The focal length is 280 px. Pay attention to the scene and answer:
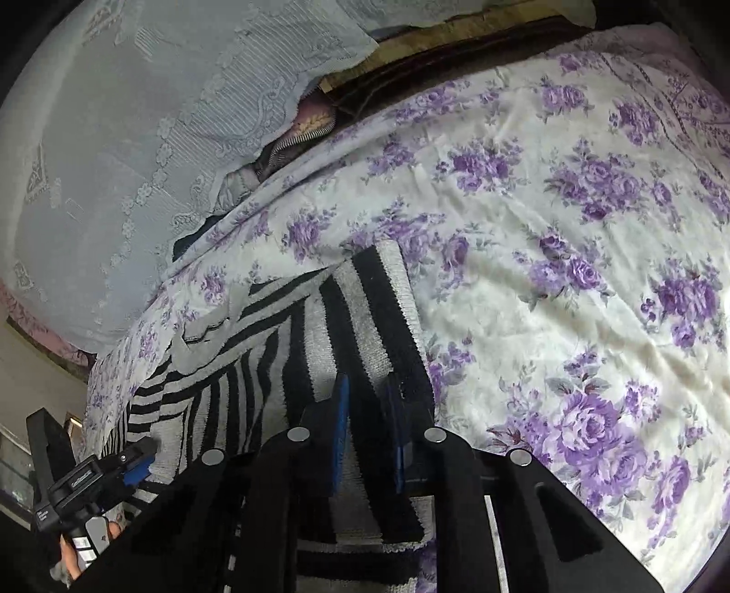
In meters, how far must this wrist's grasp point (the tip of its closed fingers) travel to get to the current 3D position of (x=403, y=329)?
0.032

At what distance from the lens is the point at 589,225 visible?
115 mm

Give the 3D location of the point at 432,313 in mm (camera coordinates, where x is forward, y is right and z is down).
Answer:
(139, 33, 1)

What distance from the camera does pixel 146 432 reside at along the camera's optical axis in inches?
10.22

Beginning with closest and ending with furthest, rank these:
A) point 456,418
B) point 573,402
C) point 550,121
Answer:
1. point 573,402
2. point 456,418
3. point 550,121

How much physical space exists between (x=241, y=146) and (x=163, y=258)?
34.8cm

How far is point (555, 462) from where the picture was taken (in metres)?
0.074

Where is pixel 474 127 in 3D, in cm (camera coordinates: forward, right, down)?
(17.1, 8.2, -14.0)

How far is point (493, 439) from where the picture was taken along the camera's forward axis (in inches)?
3.64

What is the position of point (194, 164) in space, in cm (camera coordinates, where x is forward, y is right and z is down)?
(37.3, -30.2, -25.5)

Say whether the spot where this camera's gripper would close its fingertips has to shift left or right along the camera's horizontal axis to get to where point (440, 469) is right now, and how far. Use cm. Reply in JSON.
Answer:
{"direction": "right", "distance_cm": 1.9}

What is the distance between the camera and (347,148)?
0.697 feet

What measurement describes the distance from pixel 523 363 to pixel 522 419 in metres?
0.023

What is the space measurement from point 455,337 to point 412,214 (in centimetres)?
10.0

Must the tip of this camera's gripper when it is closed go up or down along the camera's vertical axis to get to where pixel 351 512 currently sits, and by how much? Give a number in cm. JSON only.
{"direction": "down", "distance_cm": 4.4}

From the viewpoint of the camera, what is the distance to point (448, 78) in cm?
27.2

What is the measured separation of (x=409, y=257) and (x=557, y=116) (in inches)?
6.56

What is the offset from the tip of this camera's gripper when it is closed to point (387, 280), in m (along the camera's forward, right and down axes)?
(0.022, 0.010, -0.052)

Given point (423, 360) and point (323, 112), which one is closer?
point (423, 360)

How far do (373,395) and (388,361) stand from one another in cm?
1.7

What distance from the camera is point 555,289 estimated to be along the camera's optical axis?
4.17 inches

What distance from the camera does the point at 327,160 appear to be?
22.7 cm

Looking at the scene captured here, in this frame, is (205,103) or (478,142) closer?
(478,142)

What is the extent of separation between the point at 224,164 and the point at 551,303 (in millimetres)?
489

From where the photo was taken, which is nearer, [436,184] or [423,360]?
[423,360]

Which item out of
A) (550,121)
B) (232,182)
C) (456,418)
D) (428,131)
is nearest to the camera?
(456,418)

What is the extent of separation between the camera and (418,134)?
195 mm
